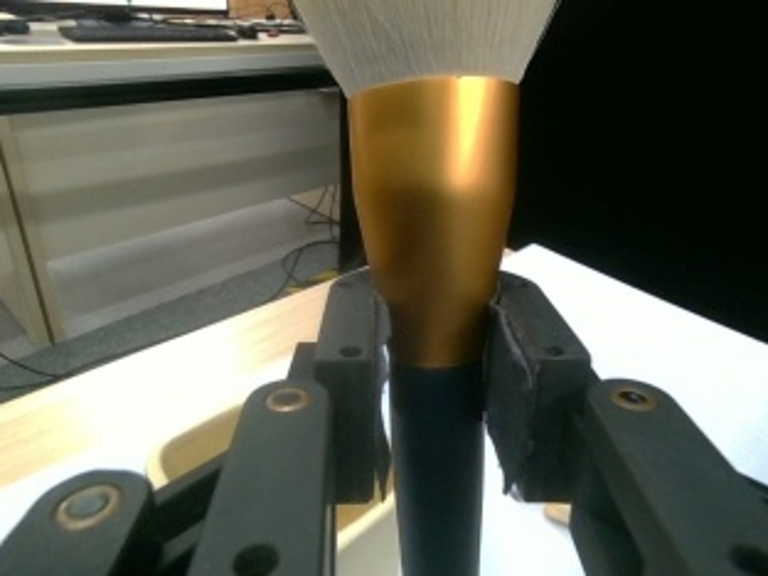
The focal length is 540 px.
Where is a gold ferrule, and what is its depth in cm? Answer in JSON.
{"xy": [434, 124], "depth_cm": 7.2}
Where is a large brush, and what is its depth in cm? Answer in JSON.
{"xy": [424, 45], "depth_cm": 7.0}
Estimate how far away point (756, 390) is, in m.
0.443
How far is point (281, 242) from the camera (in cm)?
201.7
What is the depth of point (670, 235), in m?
1.069
